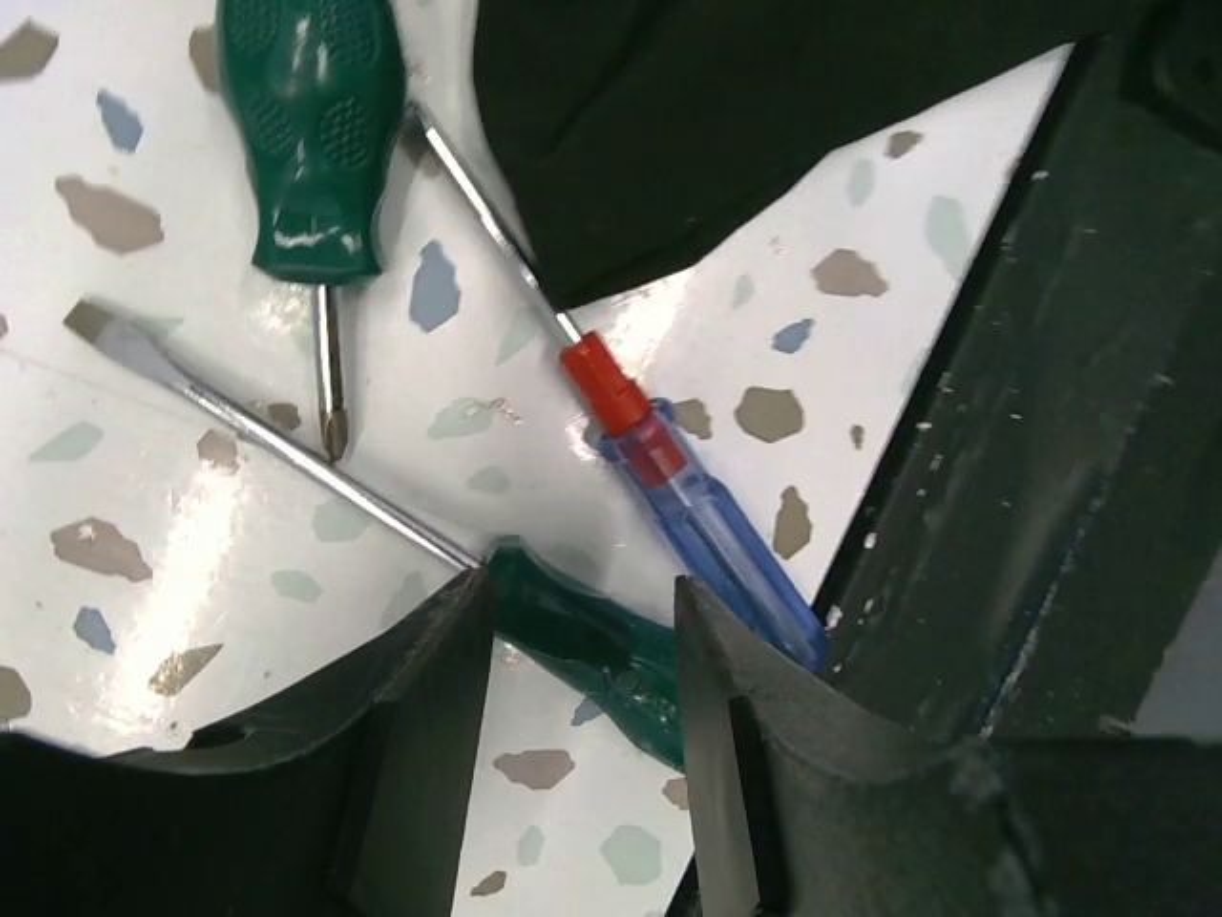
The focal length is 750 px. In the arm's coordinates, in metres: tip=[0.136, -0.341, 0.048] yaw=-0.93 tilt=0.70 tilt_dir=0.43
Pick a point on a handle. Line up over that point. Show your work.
Handle: at (600, 648)
Spot straight below the gripper: (561, 537)
Error right in the image ≈ 0.006 m
Error up in the image ≈ -0.020 m
Image right, in the arm's axes = (cos(yaw), sin(yaw)) = (cos(-0.93), sin(-0.93)) = (0.598, -0.802)
Image up, in the arm's axes = (-sin(yaw), cos(yaw)) = (0.802, 0.598)
Move = error right × image right + error up × image up = 0.006 × (0.598, -0.802) + (-0.020) × (0.802, 0.598) = (-0.012, -0.017) m
Goal = tip + move = (0.136, -0.341) + (-0.012, -0.017) = (0.124, -0.358) m
Length of the move = √((-0.012)² + (-0.017)²) = 0.021 m
Lined up already (within 0.02 m)? 0.021 ≥ 0.02, so no
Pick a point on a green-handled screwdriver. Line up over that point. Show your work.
Green-handled screwdriver: at (312, 67)
Spot straight below the gripper: (561, 537)
Error right in the image ≈ -0.047 m
Error up in the image ≈ 0.096 m
Image right, in the arm's axes = (cos(yaw), sin(yaw)) = (cos(-0.93), sin(-0.93)) = (0.598, -0.802)
Image up, in the arm's axes = (-sin(yaw), cos(yaw)) = (0.802, 0.598)
Move = error right × image right + error up × image up = -0.047 × (0.598, -0.802) + 0.096 × (0.802, 0.598) = (0.049, 0.095) m
Goal = tip + move = (0.136, -0.341) + (0.049, 0.095) = (0.185, -0.246) m
Length of the move = √(0.049² + 0.095²) = 0.107 m
Lined up already (within 0.02 m)? 0.107 ≥ 0.02, so no
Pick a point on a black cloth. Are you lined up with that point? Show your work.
Black cloth: at (646, 123)
Spot straight below the gripper: (561, 537)
Error right in the image ≈ 0.016 m
Error up in the image ≈ 0.093 m
Image right, in the arm's axes = (cos(yaw), sin(yaw)) = (cos(-0.93), sin(-0.93)) = (0.598, -0.802)
Image up, in the arm's axes = (-sin(yaw), cos(yaw)) = (0.802, 0.598)
Move = error right × image right + error up × image up = 0.016 × (0.598, -0.802) + 0.093 × (0.802, 0.598) = (0.084, 0.043) m
Goal = tip + move = (0.136, -0.341) + (0.084, 0.043) = (0.220, -0.298) m
Length of the move = √(0.084² + 0.043²) = 0.094 m
Lined up (within 0.02 m)? 0.094 ≥ 0.02, so no
